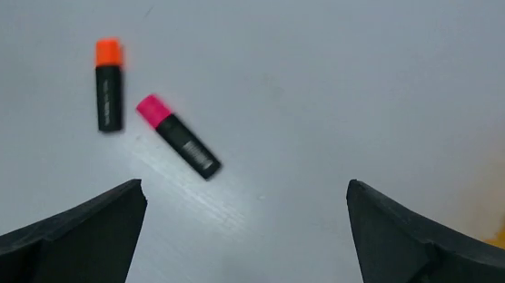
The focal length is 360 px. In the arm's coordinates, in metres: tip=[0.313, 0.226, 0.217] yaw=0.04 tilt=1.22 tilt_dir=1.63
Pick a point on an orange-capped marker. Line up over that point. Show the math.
Orange-capped marker: at (108, 49)
Going straight down, the gripper lands at: (263, 235)
Gap right in the image ≈ -0.166 m
Gap up in the image ≈ 0.190 m
Image right, in the arm's axes = (cos(yaw), sin(yaw)) = (cos(0.04), sin(0.04)) = (0.999, 0.040)
Image up, in the arm's axes = (-sin(yaw), cos(yaw)) = (-0.040, 0.999)
Move = gap right × image right + gap up × image up = -0.166 × (0.999, 0.040) + 0.190 × (-0.040, 0.999) = (-0.173, 0.183) m
New position = tip + move = (0.313, 0.226) + (-0.173, 0.183) = (0.140, 0.409) m
Distance to move = √((-0.173)² + 0.183²) = 0.252 m
Lined up to begin with (within 0.02 m)? 0.252 ≥ 0.02, so no
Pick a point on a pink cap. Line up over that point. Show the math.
Pink cap: at (151, 108)
Going straight down, the gripper lands at: (263, 235)
Gap right in the image ≈ -0.112 m
Gap up in the image ≈ 0.122 m
Image right, in the arm's axes = (cos(yaw), sin(yaw)) = (cos(0.04), sin(0.04)) = (0.999, 0.040)
Image up, in the arm's axes = (-sin(yaw), cos(yaw)) = (-0.040, 0.999)
Move = gap right × image right + gap up × image up = -0.112 × (0.999, 0.040) + 0.122 × (-0.040, 0.999) = (-0.117, 0.117) m
New position = tip + move = (0.313, 0.226) + (-0.117, 0.117) = (0.196, 0.343) m
Distance to move = √((-0.117)² + 0.117²) = 0.165 m
Lined up to begin with (within 0.02 m)? 0.165 ≥ 0.02, so no
